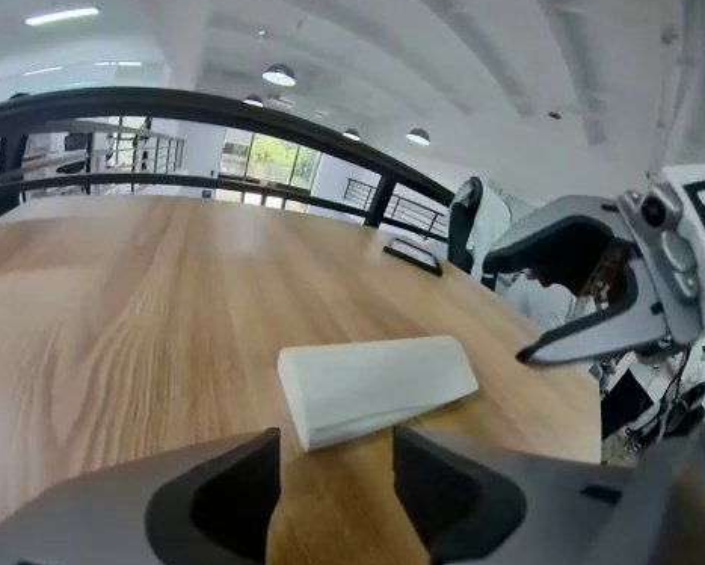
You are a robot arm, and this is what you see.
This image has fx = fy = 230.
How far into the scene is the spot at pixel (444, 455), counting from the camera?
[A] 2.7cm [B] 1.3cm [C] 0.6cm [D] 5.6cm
[D] 5.6cm
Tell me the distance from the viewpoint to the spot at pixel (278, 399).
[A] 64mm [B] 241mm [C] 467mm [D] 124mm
[D] 124mm
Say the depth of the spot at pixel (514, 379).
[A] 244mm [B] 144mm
[A] 244mm
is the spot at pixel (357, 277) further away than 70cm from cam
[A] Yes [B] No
[B] No
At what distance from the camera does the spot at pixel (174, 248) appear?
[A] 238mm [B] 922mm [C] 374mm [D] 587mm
[A] 238mm
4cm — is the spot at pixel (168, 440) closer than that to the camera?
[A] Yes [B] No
[B] No
